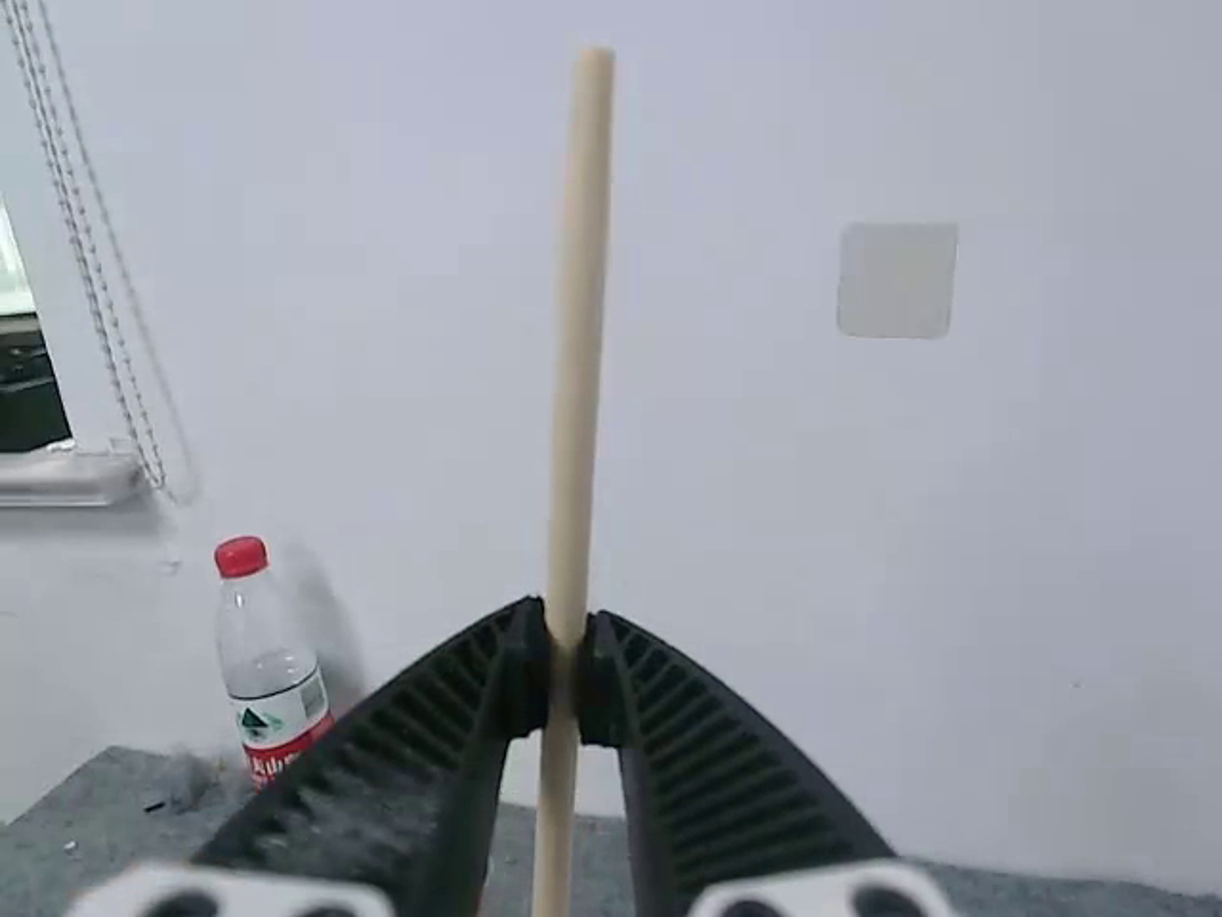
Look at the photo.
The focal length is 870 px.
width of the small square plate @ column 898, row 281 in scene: 5.5 cm
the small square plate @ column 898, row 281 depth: 42.7 cm
